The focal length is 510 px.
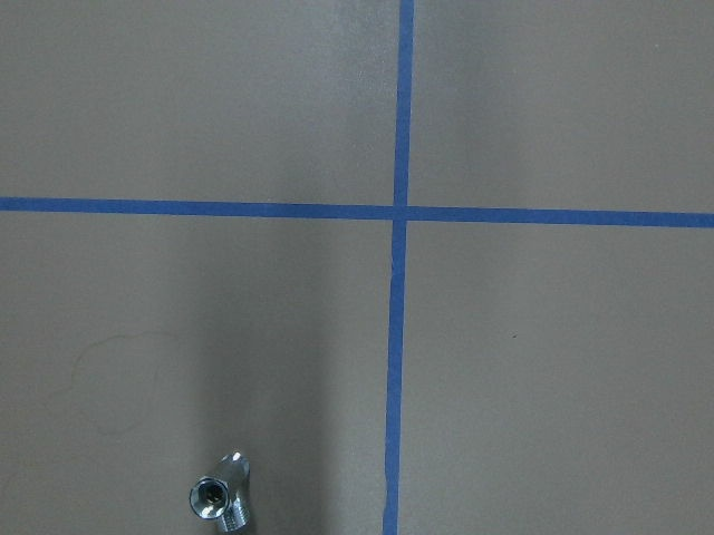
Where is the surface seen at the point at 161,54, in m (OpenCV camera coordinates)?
(-0.142, -0.154, 0.373)

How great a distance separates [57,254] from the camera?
0.371 metres

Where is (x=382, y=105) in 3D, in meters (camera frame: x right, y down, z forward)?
(0.018, -0.114, 0.366)

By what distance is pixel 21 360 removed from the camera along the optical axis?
0.370 metres

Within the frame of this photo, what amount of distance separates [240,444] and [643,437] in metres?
0.278

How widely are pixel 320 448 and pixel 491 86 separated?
282mm

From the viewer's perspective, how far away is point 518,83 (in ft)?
1.189

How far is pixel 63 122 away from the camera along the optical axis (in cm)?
37.4

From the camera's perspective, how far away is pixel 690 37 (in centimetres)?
35.9

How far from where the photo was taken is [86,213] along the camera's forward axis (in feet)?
1.219

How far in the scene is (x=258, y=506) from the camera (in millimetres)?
360

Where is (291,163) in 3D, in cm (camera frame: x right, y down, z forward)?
(-4.7, -7.3, 36.7)

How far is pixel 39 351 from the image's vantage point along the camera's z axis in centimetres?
37.0

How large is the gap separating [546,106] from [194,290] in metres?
0.280

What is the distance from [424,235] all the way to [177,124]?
19.5 cm

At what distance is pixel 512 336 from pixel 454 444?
0.279ft

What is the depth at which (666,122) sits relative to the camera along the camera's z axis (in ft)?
1.174

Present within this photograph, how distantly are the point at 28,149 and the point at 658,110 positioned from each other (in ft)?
1.481
